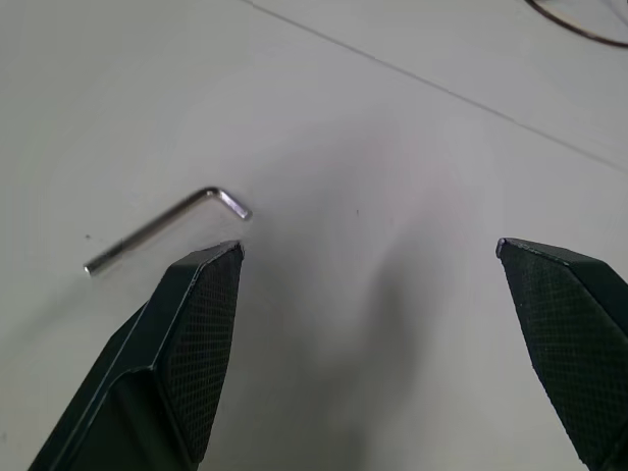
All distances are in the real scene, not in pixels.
How much distance lies between the point at (402, 67) and the point at (308, 360), point to point? about 21.7 cm
distance from the point at (328, 252) to the point at (533, 350)? about 11.0 cm
i need the depth for the point at (533, 350) about 8.6 cm
Work out how far the point at (355, 269) is from the point at (402, 414). about 6.3 cm
In this picture, how far from the camera is the point at (308, 360)? about 15.6 cm
Tell me how far into the scene the point at (402, 414) sits, measured from the camera. about 14.9 cm
Find the depth of the point at (196, 356). about 6.9 cm
